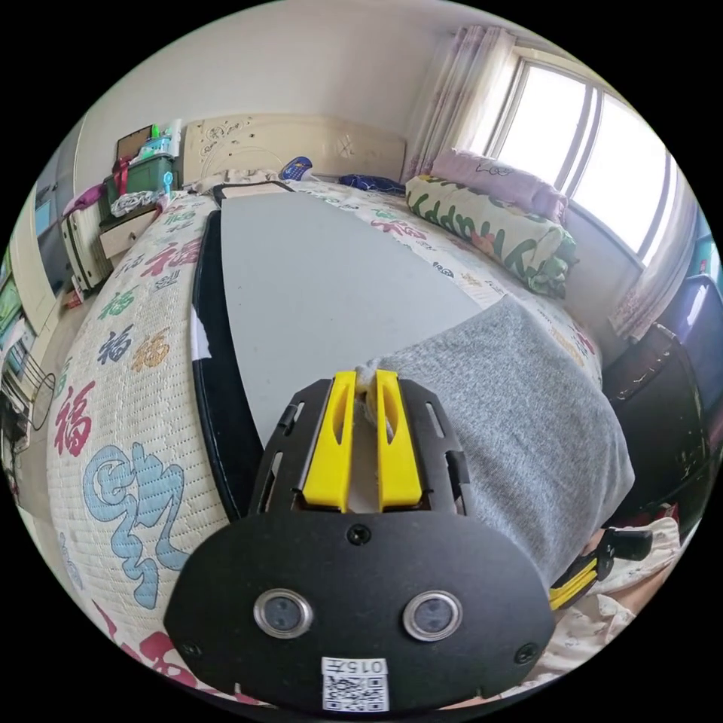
How far off is pixel (189, 468) from pixel (425, 192)?
A: 187.0 cm B: 110.7 cm C: 315.8 cm
=> A
Tell me whether pixel (296, 298) is closer to the camera than pixel (302, 265).
A: No B: Yes
=> B
Of pixel (424, 183) and pixel (269, 317), which sits deeper in the scene?
A: pixel (424, 183) B: pixel (269, 317)
=> A
